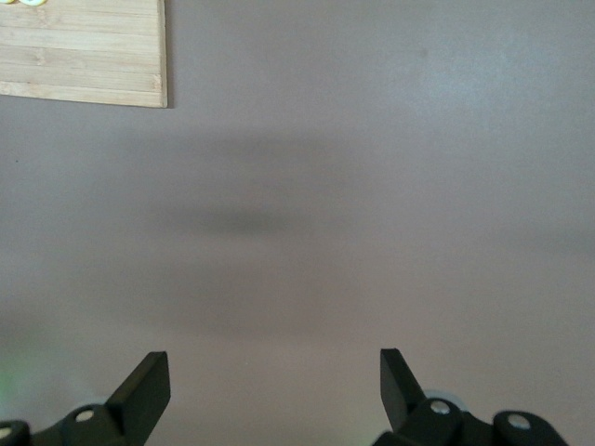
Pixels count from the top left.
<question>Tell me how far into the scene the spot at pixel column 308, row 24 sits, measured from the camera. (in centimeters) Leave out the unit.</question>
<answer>42.7</answer>
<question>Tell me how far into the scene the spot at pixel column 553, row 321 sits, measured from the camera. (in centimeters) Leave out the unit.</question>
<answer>49.2</answer>
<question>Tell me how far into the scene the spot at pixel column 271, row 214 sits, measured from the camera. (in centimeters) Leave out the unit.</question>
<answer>50.3</answer>
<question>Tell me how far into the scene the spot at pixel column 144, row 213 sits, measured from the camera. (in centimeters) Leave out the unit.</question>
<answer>53.0</answer>
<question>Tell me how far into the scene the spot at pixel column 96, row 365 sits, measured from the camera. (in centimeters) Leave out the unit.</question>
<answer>63.4</answer>
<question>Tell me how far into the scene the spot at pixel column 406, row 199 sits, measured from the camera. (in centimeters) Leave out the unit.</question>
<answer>47.1</answer>
